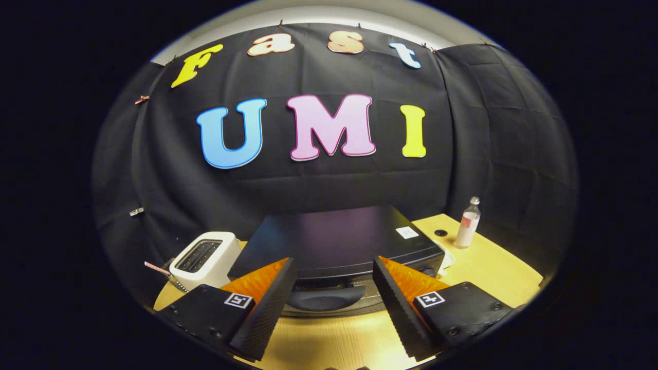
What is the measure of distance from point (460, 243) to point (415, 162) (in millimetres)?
492

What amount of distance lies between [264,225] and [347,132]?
51.3cm

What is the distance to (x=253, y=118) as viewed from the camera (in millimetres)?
535

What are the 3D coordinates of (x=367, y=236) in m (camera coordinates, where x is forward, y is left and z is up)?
(0.272, -0.056, -0.086)

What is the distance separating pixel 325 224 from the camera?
325 mm

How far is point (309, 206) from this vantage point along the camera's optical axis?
2.189ft

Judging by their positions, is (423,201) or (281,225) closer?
(281,225)

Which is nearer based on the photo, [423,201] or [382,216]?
[382,216]

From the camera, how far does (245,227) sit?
0.620 meters

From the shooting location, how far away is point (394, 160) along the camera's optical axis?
2.348 feet

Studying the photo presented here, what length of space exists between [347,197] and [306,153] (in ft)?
0.863

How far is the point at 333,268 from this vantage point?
0.196m

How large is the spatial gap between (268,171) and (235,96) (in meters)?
0.398

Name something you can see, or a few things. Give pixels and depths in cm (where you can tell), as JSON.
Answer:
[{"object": "wooden table", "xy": [329, 339]}, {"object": "thin pink-striped stick", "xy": [157, 269]}, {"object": "clear bottle", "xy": [467, 223]}, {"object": "black toaster oven", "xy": [334, 241], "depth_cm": 26.1}, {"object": "dark curved handle", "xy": [327, 298]}, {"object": "white slot toaster", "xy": [206, 256], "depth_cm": 23.5}]

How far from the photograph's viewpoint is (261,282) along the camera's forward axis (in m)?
0.092

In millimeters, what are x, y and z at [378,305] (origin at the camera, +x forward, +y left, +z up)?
(231, -80, -237)

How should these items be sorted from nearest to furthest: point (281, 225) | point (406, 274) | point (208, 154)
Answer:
point (406, 274), point (281, 225), point (208, 154)

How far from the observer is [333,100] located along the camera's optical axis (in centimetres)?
59.4
